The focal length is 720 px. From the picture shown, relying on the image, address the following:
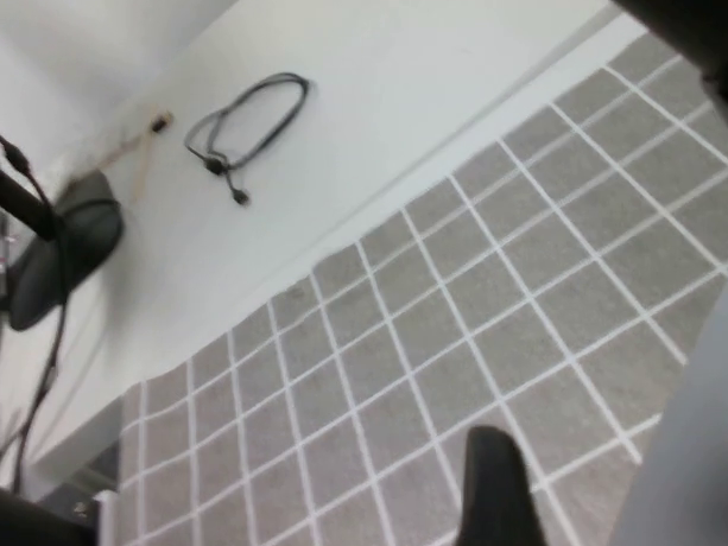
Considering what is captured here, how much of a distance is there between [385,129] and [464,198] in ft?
0.445

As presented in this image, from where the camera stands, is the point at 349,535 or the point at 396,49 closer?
the point at 349,535

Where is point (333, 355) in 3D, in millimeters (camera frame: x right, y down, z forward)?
(-19, 51, 440)

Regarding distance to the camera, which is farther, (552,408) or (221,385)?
(221,385)

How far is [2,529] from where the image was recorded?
15.66 inches

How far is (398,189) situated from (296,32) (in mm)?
368

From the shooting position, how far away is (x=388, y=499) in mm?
351

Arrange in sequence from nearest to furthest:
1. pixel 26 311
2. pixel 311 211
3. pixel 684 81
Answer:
pixel 684 81, pixel 311 211, pixel 26 311

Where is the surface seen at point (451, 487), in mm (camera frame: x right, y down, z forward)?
(41, 100, 335)

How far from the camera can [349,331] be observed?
44.3 centimetres

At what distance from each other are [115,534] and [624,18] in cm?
46.4

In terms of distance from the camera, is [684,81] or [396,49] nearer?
[684,81]

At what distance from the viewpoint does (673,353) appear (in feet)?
1.027

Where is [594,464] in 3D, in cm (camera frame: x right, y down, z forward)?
(9.6, 8.0, 30.2)

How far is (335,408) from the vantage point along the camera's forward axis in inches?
16.13

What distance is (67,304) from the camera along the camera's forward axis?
2.287 ft

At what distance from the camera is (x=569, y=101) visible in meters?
0.458

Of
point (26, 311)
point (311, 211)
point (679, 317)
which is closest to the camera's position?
point (679, 317)

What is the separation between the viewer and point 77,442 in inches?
22.18

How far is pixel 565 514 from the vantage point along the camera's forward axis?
29.6cm

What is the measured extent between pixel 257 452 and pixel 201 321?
15.6 cm

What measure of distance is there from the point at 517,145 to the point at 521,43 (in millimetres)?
113

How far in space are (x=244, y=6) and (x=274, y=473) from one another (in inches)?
28.63
